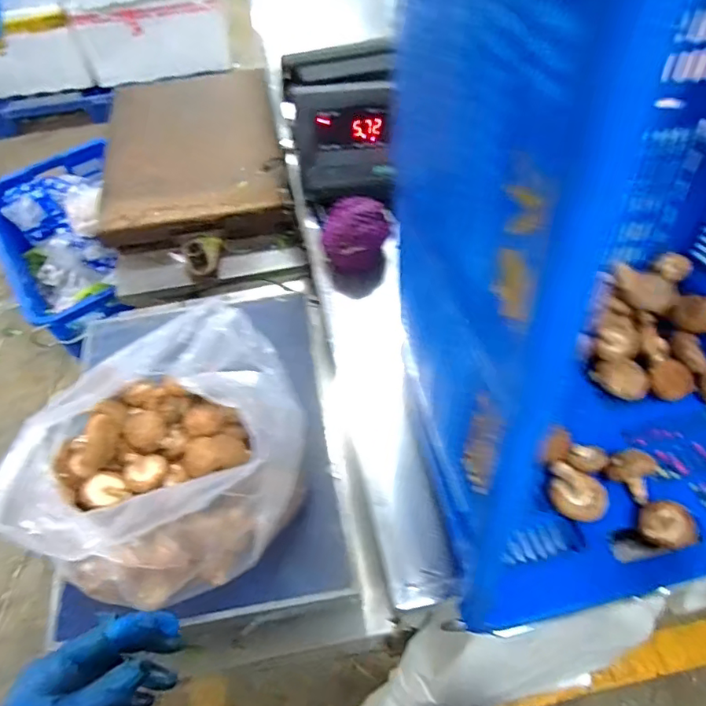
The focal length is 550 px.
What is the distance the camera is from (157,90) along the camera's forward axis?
1.714 meters

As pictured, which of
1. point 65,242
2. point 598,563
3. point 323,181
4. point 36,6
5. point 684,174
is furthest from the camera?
point 36,6

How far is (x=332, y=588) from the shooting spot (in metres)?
0.833

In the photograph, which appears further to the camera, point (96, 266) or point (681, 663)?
point (96, 266)

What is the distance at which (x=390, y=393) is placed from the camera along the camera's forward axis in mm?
1020

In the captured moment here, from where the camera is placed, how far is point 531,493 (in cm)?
64.2

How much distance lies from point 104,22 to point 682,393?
8.339ft

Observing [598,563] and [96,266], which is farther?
[96,266]

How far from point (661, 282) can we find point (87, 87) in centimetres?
261.7

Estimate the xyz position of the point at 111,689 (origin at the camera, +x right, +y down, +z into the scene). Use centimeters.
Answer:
(-14.6, 20.3, 32.5)

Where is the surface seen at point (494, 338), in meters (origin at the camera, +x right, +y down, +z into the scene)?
(0.195, -0.020, 0.764)

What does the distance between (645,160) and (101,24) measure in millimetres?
2397

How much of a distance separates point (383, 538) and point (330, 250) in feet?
1.718

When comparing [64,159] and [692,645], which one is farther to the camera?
[64,159]

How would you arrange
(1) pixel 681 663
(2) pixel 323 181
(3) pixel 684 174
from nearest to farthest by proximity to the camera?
(3) pixel 684 174, (2) pixel 323 181, (1) pixel 681 663

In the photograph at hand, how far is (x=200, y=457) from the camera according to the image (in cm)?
73.6

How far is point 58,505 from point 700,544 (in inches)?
29.97

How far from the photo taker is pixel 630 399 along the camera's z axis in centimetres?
71.1

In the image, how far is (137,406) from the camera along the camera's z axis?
2.676 ft

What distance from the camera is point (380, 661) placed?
1.284 meters

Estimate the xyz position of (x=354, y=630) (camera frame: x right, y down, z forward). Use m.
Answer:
(0.001, 0.466, 0.915)

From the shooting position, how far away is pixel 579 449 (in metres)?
0.637

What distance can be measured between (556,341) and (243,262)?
2.767 ft
